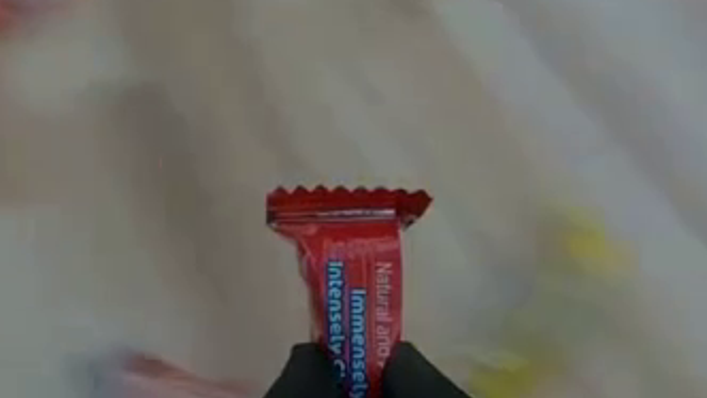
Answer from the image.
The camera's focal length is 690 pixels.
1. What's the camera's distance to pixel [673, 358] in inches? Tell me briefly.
The camera is 7.6 inches from pixel [673, 358].
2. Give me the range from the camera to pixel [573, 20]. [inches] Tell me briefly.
It's roughly 9.5 inches from the lens.
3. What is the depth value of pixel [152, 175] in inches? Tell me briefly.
Close to 8.4 inches.
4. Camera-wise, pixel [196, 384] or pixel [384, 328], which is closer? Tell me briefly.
Pretty sure it's pixel [384, 328].
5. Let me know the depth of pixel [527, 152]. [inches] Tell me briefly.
Close to 8.6 inches.
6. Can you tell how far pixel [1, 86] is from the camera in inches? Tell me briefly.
The camera is 8.9 inches from pixel [1, 86].
